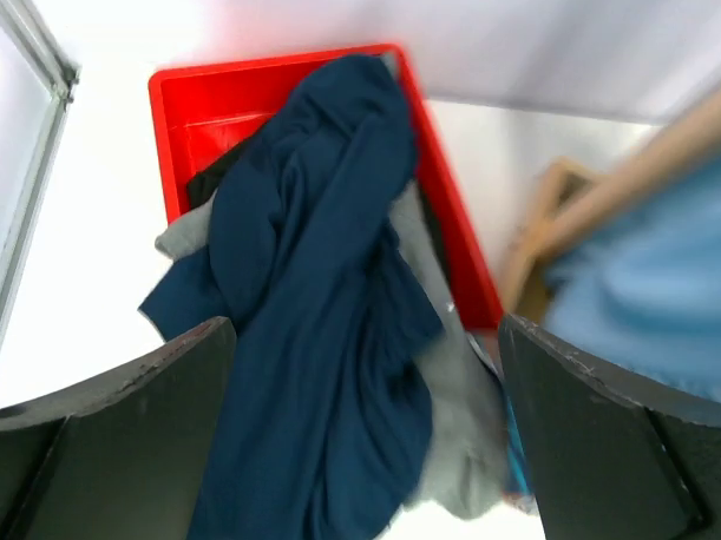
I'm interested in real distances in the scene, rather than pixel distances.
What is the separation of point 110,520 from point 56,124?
24.84 inches

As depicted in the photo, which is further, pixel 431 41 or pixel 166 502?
pixel 431 41

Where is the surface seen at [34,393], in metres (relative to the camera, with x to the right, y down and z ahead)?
(-0.306, 0.116, 0.431)

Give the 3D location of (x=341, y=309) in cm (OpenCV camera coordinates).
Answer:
(-1.7, 3.3, 39.5)

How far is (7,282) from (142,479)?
513 millimetres

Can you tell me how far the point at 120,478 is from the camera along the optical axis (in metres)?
0.08

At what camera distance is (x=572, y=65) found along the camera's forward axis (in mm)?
559

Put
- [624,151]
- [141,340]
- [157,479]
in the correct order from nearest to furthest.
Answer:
[157,479], [141,340], [624,151]

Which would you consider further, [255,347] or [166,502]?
[255,347]

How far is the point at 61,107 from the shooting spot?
57.5cm

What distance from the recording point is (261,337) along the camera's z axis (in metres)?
0.38

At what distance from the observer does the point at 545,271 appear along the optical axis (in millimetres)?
513

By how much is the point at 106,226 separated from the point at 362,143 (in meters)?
0.29

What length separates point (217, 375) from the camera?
0.440 feet

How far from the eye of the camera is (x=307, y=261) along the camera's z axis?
0.40m

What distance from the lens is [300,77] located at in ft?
1.73

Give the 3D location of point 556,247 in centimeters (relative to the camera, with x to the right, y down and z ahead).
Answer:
(20.2, -2.4, 47.3)

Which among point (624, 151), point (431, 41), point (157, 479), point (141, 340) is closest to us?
point (157, 479)

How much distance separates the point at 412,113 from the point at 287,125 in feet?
0.47

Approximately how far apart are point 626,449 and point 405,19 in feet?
1.74

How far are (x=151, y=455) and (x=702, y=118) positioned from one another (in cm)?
35.7

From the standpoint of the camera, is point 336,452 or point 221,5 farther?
point 221,5

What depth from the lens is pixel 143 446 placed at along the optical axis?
91mm
